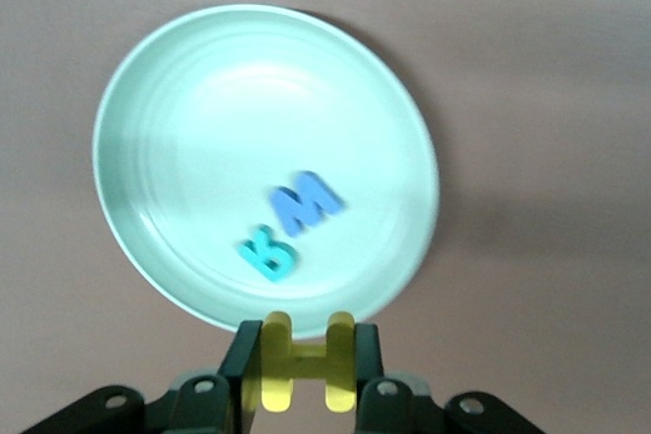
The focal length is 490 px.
Let me know whether the teal letter exceeds 8 centimetres in width. Answer in JSON. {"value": false}
Looking at this photo, what's the depth of the teal letter? Give it in centimetres. Answer in JSON. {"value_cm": 30.5}
